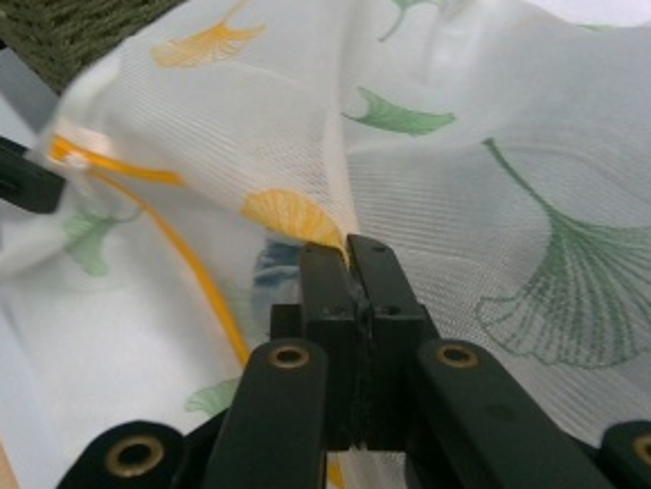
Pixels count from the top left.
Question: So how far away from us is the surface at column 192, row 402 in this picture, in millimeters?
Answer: Looks like 215 mm.

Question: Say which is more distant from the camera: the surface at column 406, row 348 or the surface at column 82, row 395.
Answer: The surface at column 82, row 395 is more distant.

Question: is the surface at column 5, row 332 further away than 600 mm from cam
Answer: no

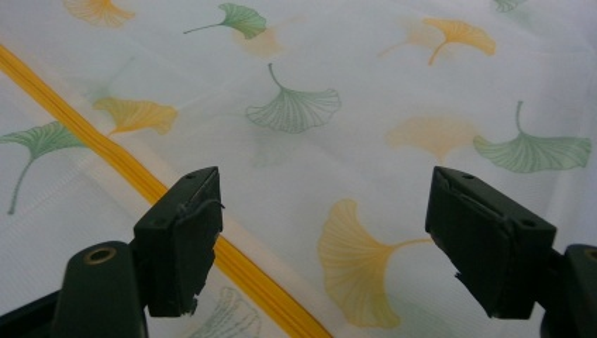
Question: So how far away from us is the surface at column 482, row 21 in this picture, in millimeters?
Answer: Looks like 246 mm.

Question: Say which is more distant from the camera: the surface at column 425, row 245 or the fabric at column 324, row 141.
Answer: The fabric at column 324, row 141 is more distant.

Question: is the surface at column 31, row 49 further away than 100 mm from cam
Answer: yes

